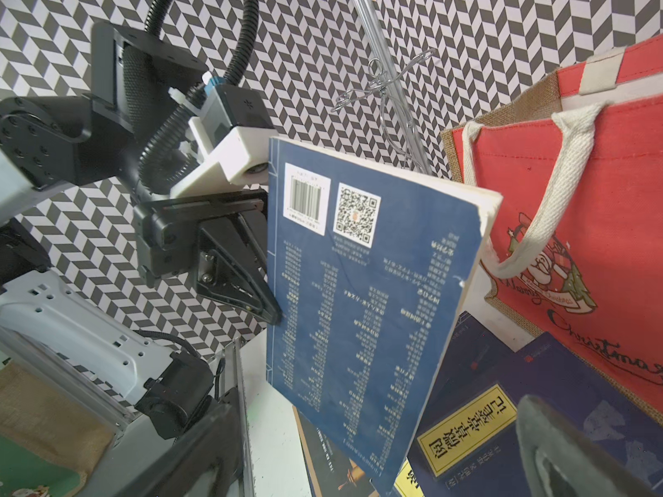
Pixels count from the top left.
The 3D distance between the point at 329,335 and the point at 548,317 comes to 24.7 centimetres.
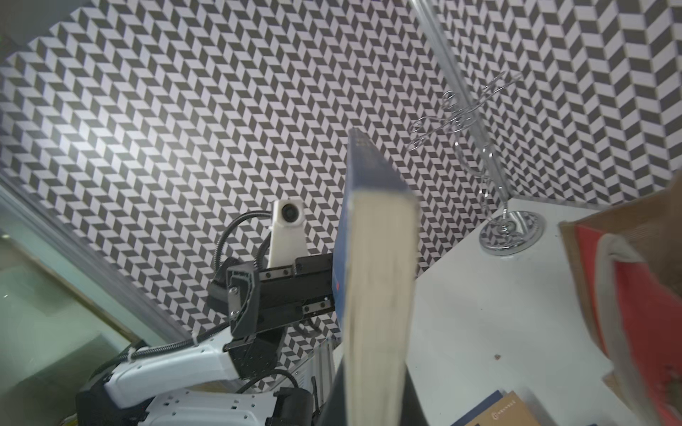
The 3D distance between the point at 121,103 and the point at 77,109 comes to 7.8 centimetres.
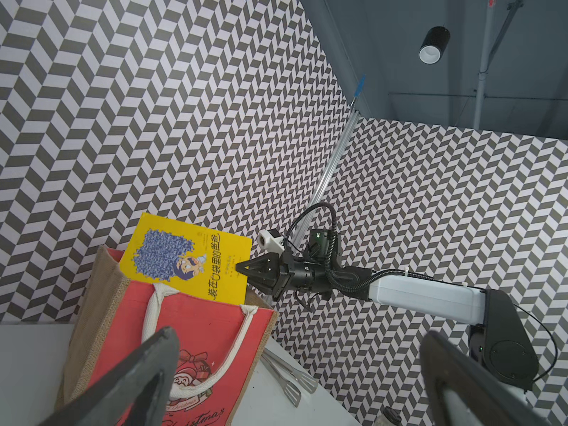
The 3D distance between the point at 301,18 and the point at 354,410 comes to 116.0 centimetres.
